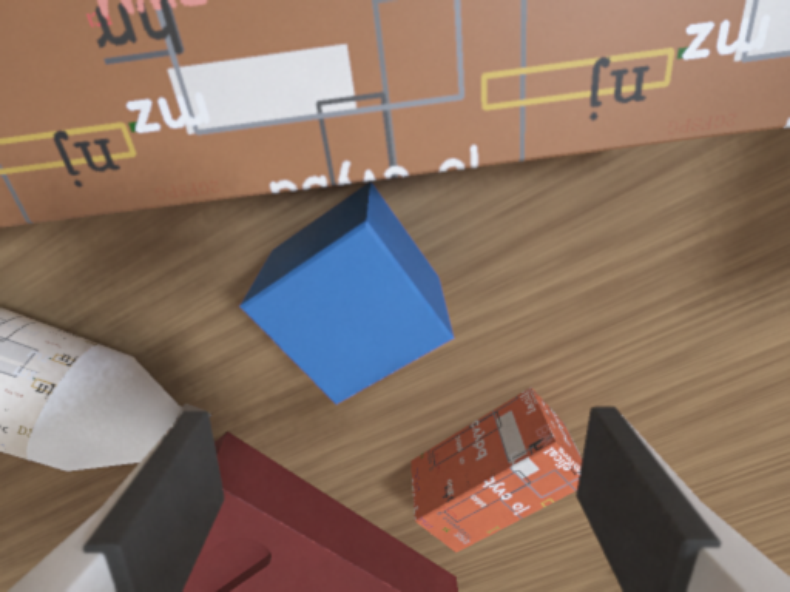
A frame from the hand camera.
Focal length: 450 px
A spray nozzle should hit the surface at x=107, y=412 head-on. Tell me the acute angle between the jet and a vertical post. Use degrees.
55

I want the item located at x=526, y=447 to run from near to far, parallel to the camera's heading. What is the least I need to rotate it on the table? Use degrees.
52

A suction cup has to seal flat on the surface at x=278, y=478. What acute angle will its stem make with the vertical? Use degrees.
90

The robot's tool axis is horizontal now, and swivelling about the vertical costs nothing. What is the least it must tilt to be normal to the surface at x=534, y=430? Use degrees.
0

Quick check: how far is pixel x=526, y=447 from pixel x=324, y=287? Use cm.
12.8

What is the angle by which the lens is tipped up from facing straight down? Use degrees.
28

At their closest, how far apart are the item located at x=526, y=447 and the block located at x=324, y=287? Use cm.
8.2

